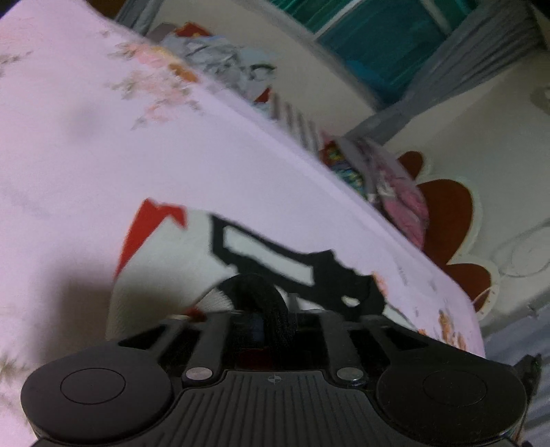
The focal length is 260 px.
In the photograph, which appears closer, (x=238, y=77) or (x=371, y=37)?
(x=238, y=77)

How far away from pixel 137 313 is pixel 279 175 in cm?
24.2

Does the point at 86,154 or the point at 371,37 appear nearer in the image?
the point at 86,154

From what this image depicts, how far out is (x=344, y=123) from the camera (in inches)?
67.89

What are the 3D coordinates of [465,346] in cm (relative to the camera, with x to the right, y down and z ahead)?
(58.5, 33.1, 58.2)

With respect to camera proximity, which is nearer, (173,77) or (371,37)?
(173,77)

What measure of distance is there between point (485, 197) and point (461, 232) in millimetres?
332

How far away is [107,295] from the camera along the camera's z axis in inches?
4.71

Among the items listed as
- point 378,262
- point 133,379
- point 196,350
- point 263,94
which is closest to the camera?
point 133,379

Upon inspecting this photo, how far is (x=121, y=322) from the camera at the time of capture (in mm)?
113

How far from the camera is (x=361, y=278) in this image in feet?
1.057

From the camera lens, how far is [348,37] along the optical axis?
129.9 centimetres

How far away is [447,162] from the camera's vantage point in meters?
1.562

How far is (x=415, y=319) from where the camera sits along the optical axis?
1.330 feet

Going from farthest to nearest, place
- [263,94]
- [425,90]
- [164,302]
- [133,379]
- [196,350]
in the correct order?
[425,90]
[263,94]
[164,302]
[196,350]
[133,379]

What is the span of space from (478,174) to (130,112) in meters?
1.921

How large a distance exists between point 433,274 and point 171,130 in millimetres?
732

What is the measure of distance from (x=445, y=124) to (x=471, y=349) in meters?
1.858

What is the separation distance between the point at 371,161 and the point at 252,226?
118.1 centimetres

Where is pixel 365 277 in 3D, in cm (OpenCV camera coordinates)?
(12.1, 5.3, 33.1)

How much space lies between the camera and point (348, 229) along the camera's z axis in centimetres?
37.4

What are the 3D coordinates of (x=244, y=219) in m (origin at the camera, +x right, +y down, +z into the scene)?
(-0.028, -0.017, 0.229)

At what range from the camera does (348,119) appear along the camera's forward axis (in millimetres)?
1705
